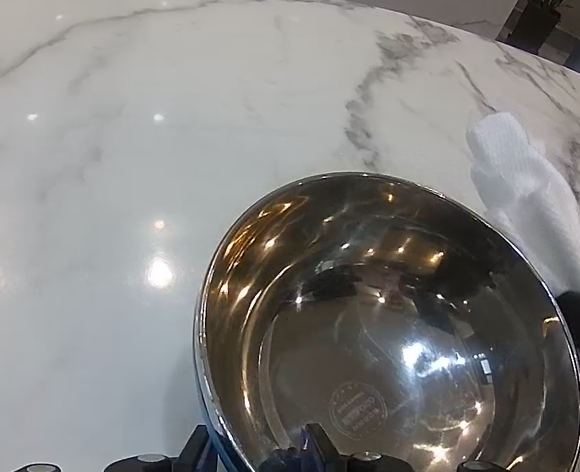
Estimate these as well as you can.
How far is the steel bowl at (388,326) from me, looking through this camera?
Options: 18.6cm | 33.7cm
18.6cm
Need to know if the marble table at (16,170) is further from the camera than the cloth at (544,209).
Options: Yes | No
Yes
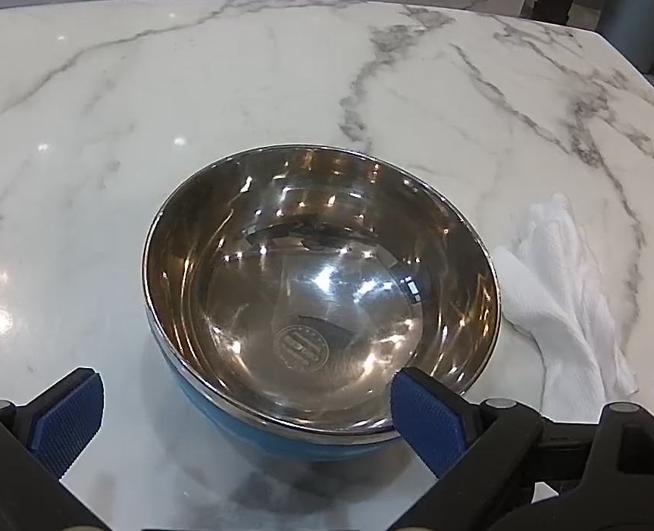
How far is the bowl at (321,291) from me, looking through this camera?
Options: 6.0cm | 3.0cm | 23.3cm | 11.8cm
23.3cm
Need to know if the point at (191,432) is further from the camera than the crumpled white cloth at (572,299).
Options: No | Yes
No
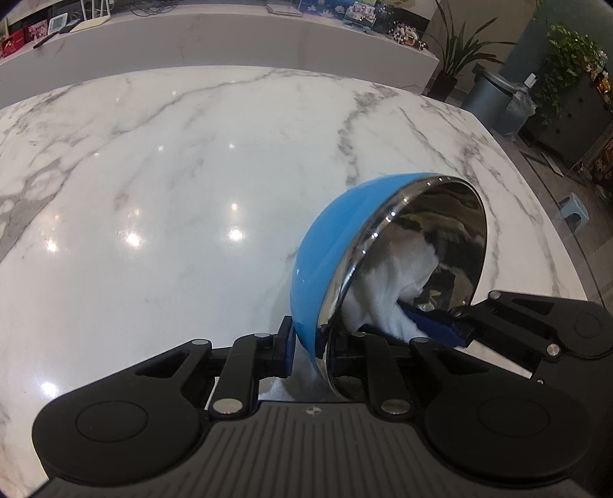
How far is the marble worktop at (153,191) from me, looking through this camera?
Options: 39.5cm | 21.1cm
21.1cm
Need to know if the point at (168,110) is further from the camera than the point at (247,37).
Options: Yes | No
No
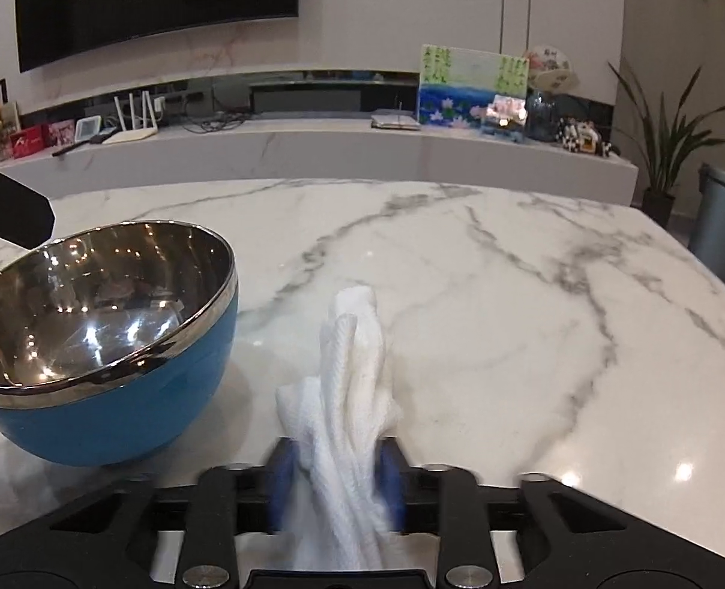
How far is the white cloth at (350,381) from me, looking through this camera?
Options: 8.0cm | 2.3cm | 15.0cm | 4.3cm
15.0cm
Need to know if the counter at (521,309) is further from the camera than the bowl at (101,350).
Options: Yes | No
Yes
